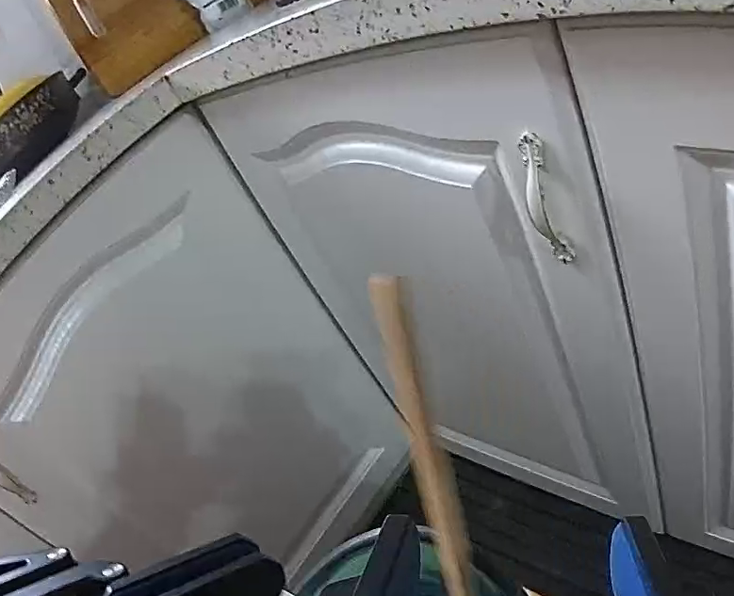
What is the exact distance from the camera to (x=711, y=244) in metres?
0.313

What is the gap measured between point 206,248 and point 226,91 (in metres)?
0.191

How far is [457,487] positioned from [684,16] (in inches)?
32.19

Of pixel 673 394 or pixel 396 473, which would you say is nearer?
pixel 673 394

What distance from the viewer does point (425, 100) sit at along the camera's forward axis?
1.294 ft

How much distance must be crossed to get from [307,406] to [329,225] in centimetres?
29.8

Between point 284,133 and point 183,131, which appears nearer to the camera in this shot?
point 284,133

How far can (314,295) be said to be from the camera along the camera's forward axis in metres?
0.786

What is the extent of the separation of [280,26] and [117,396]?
0.429 metres

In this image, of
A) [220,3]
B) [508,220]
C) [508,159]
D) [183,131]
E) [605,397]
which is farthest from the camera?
[220,3]

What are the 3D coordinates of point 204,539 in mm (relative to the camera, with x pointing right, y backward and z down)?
(-231, -712, 308)

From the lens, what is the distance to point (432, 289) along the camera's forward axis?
0.584 meters

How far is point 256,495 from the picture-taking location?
764mm

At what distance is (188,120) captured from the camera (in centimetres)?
61.6

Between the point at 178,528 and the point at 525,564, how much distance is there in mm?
490

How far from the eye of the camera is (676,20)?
0.232 metres

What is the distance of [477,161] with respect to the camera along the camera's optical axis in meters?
0.407

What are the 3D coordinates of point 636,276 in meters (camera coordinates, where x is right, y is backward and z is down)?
(0.188, -0.378, -0.019)

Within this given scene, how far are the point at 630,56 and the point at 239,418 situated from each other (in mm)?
622

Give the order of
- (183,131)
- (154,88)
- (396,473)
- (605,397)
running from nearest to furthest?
(605,397) → (154,88) → (183,131) → (396,473)

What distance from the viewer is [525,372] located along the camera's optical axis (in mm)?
584

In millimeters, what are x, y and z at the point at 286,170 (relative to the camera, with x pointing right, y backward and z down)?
(-87, -593, -132)

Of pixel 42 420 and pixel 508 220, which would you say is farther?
pixel 42 420
